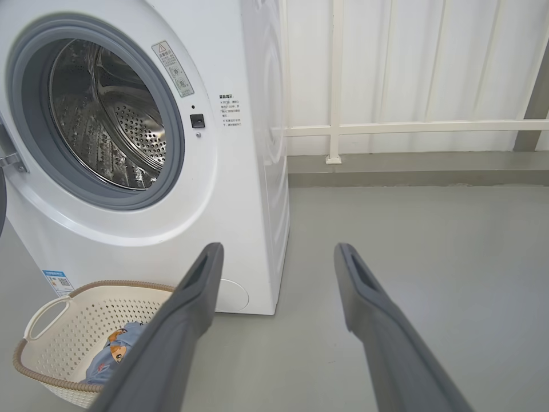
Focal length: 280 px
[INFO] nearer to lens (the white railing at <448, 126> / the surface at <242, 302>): the surface at <242, 302>
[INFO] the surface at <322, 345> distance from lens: 57.6cm
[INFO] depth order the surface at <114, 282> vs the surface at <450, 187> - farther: the surface at <450, 187>
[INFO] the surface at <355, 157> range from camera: 132.8cm
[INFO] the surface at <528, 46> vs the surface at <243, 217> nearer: the surface at <243, 217>
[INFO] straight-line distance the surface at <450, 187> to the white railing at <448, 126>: 24.5cm
